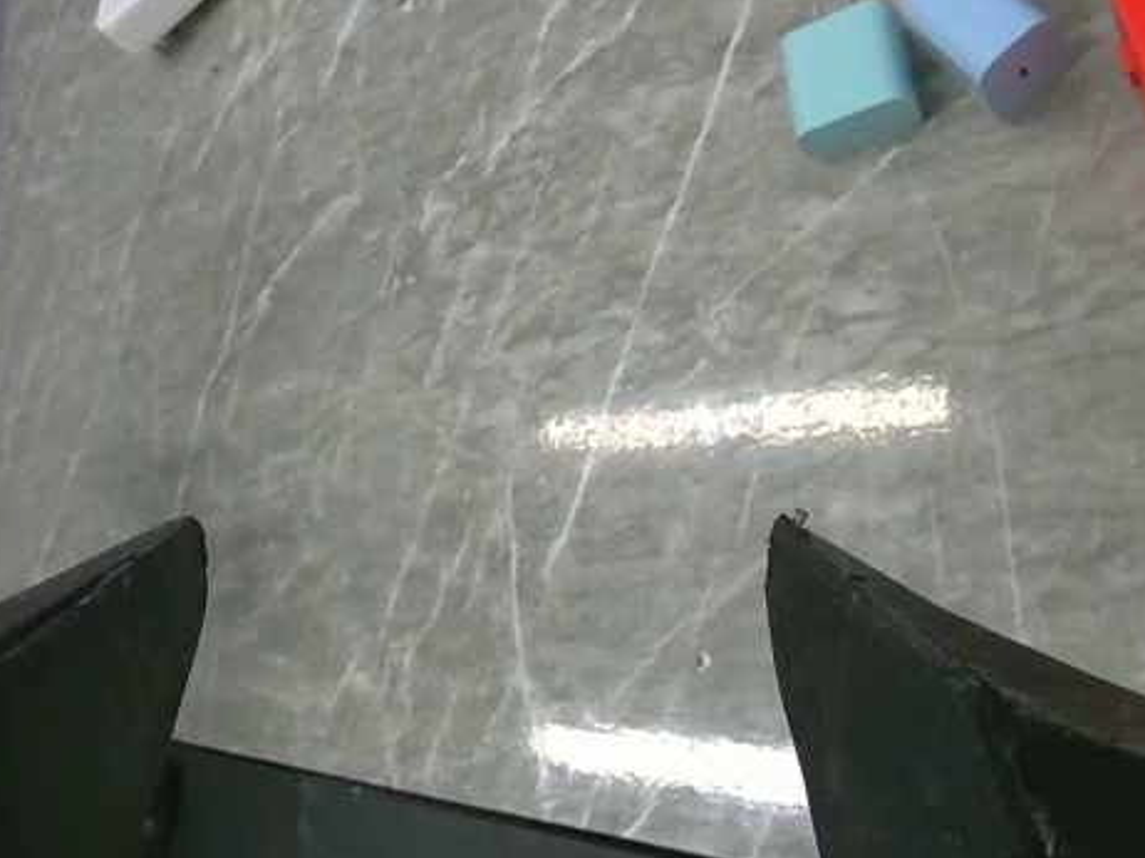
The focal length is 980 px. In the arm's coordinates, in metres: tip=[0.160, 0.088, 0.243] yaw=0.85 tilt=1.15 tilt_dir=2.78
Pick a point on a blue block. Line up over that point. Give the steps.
Blue block: pixel (846, 63)
Where the gripper would land: (939, 558)
Gap right in the picture ≈ -0.013 m
Gap up in the picture ≈ 0.176 m
Picture right, in the arm's axes = (cos(yaw), sin(yaw)) = (cos(0.85), sin(0.85)) = (0.660, 0.751)
Picture up, in the arm's axes = (-sin(yaw), cos(yaw)) = (-0.751, 0.660)
Move = gap right * picture right + gap up * picture up = -0.013 * (0.660, 0.751) + 0.176 * (-0.751, 0.660) = (-0.141, 0.106) m
New position = tip + move = (0.160, 0.088) + (-0.141, 0.106) = (0.019, 0.194) m
Length of the move = sqrt((-0.141)^2 + 0.106^2) = 0.176 m
Lined up already (within 0.02 m)? 0.176 >= 0.02, so no
